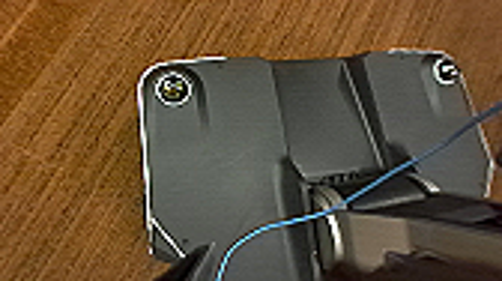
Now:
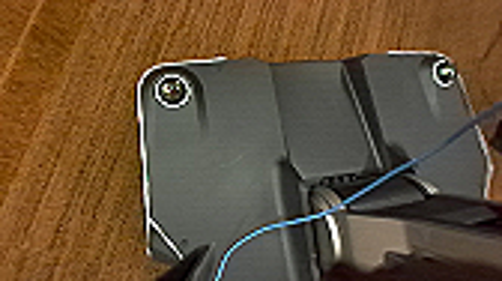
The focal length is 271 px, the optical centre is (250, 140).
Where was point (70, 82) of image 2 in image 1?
[100, 16]
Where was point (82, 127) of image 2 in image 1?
[102, 58]
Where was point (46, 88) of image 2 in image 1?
[77, 16]
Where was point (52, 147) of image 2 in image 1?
[70, 71]
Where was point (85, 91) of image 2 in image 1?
[112, 27]
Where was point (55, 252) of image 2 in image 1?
[52, 169]
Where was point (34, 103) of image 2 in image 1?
[63, 27]
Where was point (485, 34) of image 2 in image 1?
out of view
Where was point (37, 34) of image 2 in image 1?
out of view
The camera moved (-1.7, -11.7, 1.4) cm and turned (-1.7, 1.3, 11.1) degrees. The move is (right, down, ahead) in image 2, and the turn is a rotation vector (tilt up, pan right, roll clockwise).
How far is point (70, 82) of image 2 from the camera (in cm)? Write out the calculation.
In image 1: (100, 16)
Lens distortion: small
Corrected for the turn = (100, 16) rotated by (1.7, -1.3, -11.1) degrees = (67, 37)
Parallax in y = 37 − 82 = -45 px
Pixels from centre = 37 − 140 = -103 px
Depth = (focal length × move down − pixels from centre × move ahead) ÷ parallax = (271 × (-11.7) − (-103) × 1.4) ÷ (-45) = (-3170.7 − (-144.2)) ÷ (-45) = -3026.5 ÷ (-45) = 67.3 cm
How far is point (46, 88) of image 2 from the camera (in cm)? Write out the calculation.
In image 1: (77, 16)
Lens distortion: small
Corrected for the turn = (77, 16) rotated by (1.7, -1.3, -11.1) degrees = (44, 42)
Parallax in y = 42 − 88 = -46 px
Pixels from centre = 42 − 140 = -98 px
Depth = (focal length × move down − pixels from centre × move ahead) ÷ parallax = (271 × (-11.7) − (-98) × 1.4) ÷ (-46) = (-3170.7 − (-137.2)) ÷ (-46) = -3033.5 ÷ (-46) = 65.9 cm
